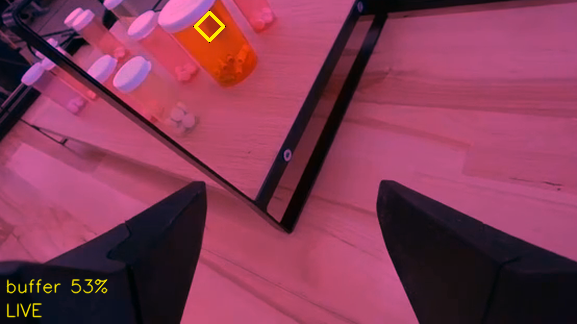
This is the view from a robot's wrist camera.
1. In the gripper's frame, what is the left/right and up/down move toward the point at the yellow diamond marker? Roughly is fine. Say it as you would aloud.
Left: four centimetres / up: four centimetres
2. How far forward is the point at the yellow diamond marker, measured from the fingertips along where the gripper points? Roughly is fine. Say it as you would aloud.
Twelve centimetres
